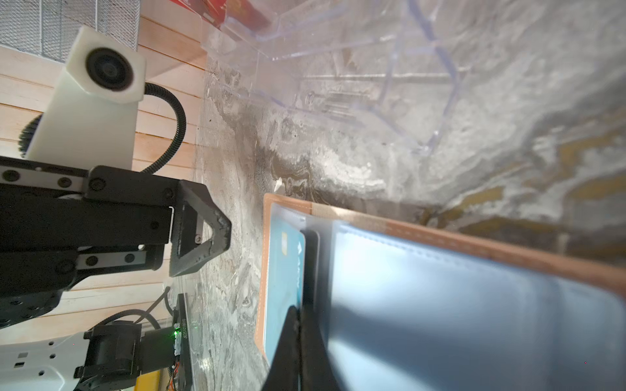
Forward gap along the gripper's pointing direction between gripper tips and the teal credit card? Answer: 0.034 m
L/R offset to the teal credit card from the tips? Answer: Left: 0.009 m
